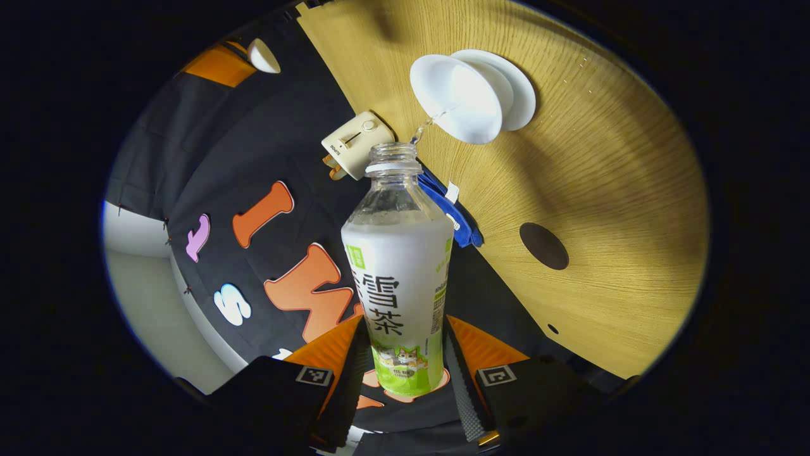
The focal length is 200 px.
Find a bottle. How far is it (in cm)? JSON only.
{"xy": [397, 228], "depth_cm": 8.1}
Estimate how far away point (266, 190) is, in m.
0.569
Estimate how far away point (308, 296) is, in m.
0.550
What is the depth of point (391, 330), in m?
0.098
